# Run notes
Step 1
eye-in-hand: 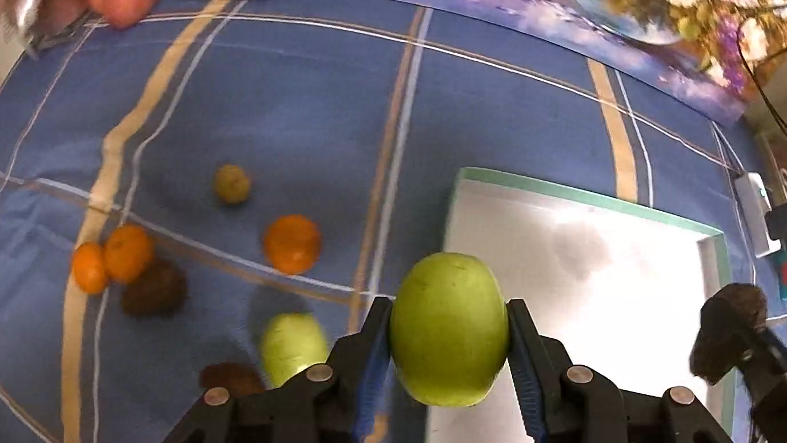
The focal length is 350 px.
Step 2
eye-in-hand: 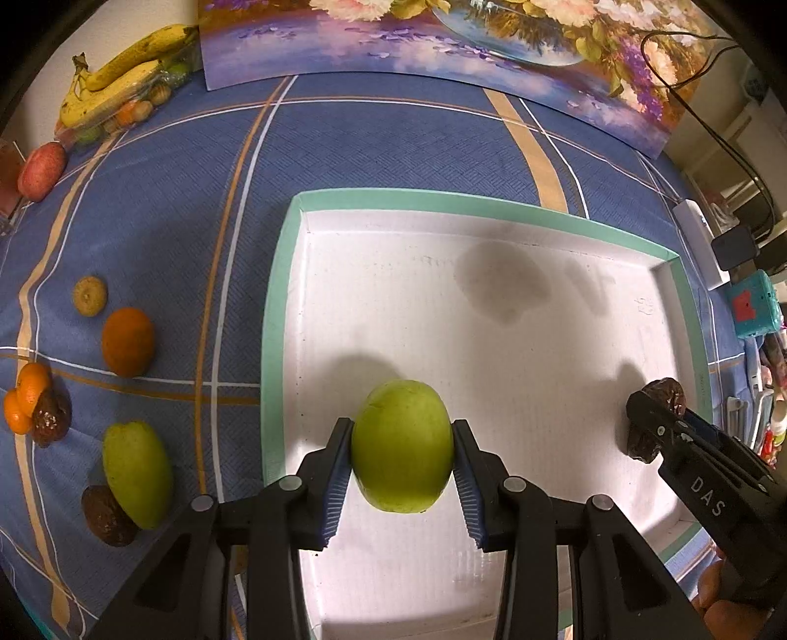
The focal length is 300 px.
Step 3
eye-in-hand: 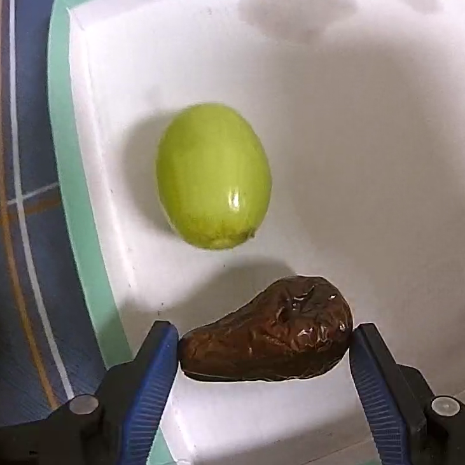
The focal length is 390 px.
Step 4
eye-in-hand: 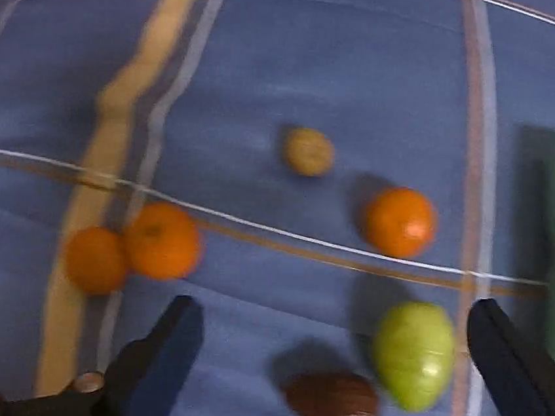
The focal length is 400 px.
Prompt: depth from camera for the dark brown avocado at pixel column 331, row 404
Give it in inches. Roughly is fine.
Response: 6 in

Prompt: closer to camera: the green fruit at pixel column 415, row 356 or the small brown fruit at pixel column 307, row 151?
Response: the green fruit

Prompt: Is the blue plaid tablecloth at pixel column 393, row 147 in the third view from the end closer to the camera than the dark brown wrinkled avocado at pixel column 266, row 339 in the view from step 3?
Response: no

